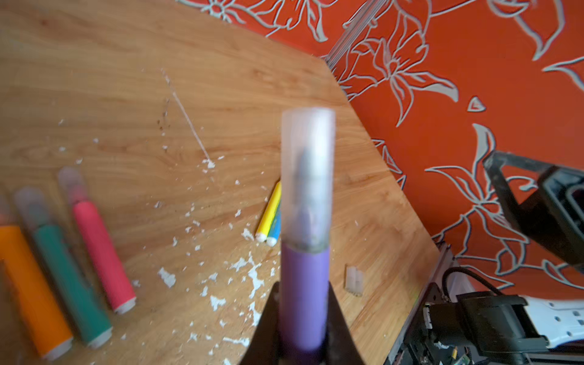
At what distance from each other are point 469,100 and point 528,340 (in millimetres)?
512

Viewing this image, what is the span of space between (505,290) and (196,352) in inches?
30.49

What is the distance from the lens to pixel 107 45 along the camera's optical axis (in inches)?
11.22

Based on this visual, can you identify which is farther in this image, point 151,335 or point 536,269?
point 536,269

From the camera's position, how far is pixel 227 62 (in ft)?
1.393

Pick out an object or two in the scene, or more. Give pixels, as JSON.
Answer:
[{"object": "purple pen", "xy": [303, 285]}, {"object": "clear pen cap", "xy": [307, 177]}]

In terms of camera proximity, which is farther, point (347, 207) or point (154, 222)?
point (347, 207)

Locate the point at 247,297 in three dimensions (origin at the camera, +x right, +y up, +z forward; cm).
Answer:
(-5.8, -13.3, 24.0)

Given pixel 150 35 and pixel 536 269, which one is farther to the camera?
pixel 536 269

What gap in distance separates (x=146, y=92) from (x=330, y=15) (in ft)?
2.037

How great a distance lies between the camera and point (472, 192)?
1.914 feet

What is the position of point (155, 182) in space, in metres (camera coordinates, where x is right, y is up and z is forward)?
(-0.165, -0.008, 0.240)

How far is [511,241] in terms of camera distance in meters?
0.541

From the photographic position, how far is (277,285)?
0.091 metres

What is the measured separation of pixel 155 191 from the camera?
23.5 centimetres

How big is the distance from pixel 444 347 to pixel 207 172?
1.686ft

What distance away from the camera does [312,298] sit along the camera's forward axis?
0.198 ft

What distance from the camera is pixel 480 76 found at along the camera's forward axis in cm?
53.7
